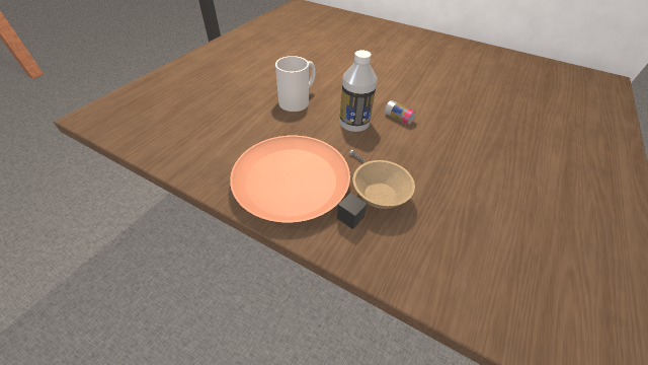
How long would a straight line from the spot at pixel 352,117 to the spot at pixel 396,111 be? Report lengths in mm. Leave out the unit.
109
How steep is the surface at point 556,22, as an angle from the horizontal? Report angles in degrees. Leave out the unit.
90
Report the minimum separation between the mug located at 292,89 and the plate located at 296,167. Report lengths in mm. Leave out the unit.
112
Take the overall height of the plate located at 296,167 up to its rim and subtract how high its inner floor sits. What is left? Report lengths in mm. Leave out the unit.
17
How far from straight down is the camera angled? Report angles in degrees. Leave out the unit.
42
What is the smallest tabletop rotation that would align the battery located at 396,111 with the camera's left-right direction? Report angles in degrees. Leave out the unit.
43
